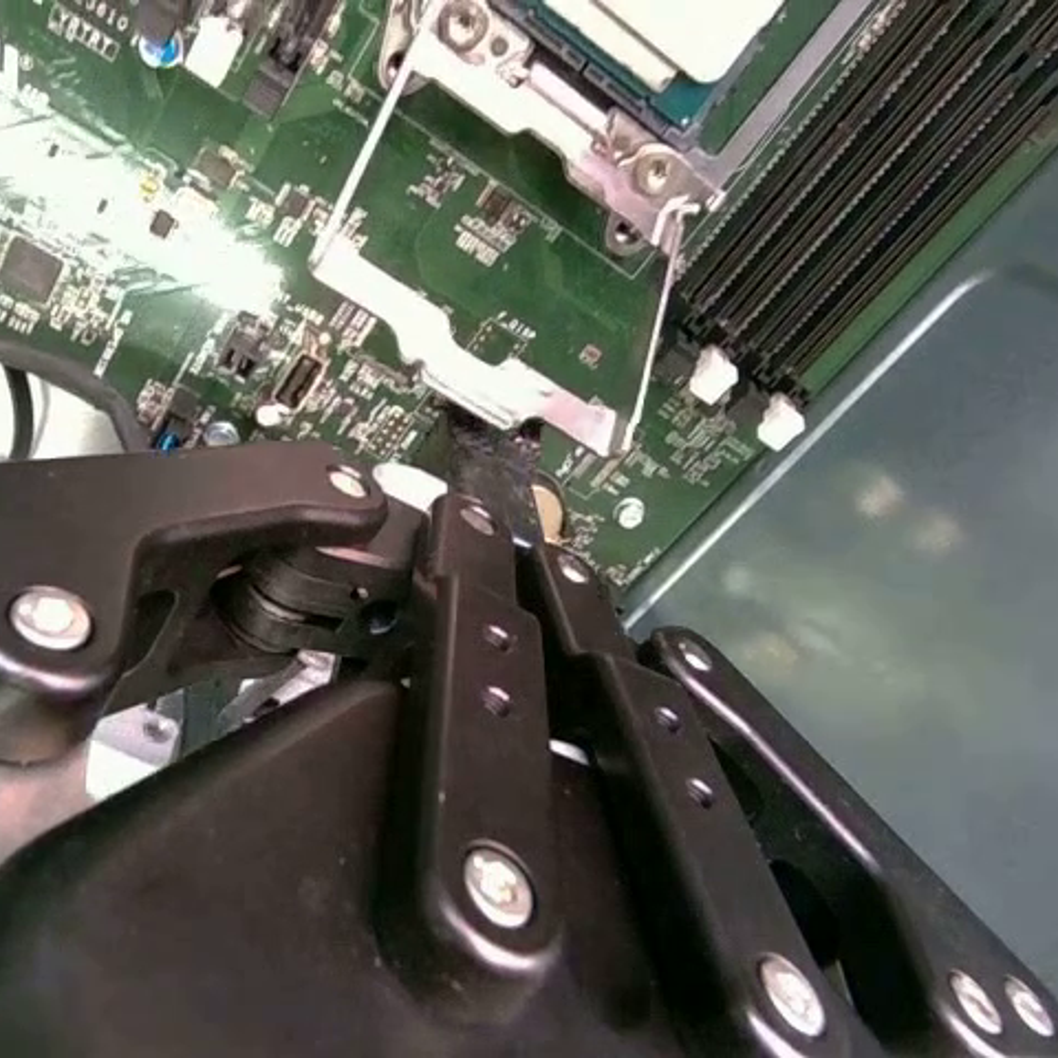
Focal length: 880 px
### Width of the chip seen at (29, 274) please.
10 mm

### If I'm looking through this camera, how far away is the chip seen at (29, 274)?
182 mm

